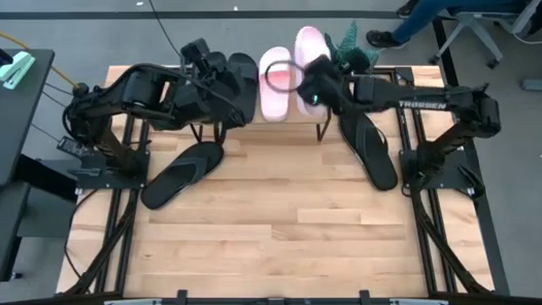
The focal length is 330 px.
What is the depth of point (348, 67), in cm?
80.0
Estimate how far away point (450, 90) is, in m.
0.66
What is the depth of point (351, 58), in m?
0.78
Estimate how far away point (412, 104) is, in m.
0.67
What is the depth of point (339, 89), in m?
0.70
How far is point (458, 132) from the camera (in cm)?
75.9
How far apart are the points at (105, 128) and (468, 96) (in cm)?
74.2
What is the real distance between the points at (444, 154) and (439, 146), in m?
0.03
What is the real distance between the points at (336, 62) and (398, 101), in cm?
20.6
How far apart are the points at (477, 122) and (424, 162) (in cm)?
26.9
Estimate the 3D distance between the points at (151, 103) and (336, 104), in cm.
39.6
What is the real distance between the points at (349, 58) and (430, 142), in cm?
34.5
